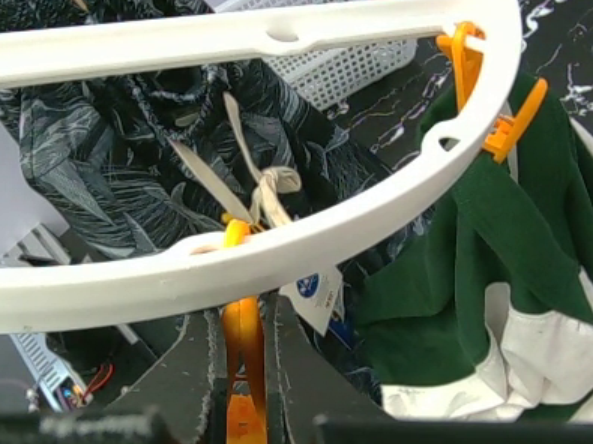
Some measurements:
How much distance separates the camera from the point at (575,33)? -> ~74.8 cm
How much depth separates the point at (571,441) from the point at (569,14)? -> ~73.9 cm
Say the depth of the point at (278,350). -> ~10.5 cm
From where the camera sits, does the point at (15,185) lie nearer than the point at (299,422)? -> No
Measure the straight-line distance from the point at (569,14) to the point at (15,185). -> ~80.0 cm
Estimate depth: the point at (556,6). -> ~79.0 cm
